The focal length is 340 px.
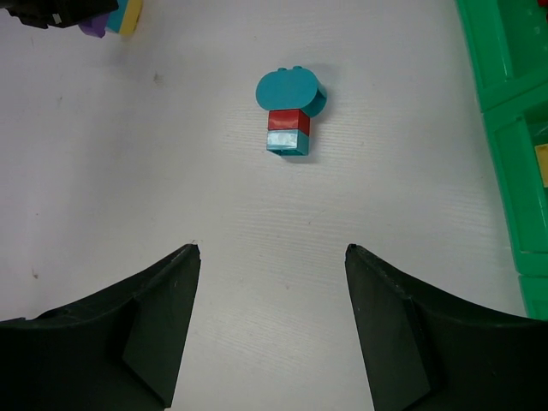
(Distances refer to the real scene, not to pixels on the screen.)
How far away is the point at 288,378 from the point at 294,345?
0.113ft

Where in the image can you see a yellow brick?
(541,162)

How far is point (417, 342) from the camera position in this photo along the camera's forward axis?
7.4cm

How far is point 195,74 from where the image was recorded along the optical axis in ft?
1.316

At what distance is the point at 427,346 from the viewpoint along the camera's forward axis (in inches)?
2.70

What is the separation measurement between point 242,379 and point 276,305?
0.299ft

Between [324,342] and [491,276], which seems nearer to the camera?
[491,276]

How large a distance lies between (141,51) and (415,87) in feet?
1.134

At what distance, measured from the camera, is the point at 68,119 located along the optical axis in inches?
19.57

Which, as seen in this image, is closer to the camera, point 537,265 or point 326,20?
point 537,265

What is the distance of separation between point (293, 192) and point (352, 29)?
168 millimetres

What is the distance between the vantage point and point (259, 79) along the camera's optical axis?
365 millimetres

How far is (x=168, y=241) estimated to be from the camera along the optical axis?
0.405 m

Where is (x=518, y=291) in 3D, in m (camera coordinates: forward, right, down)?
(0.258, 0.191, 0.068)

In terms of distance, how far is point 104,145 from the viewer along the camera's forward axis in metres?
0.461

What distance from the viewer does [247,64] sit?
14.64 inches

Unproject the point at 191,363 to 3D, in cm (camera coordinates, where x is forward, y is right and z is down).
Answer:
(38.2, -9.1, 18.2)
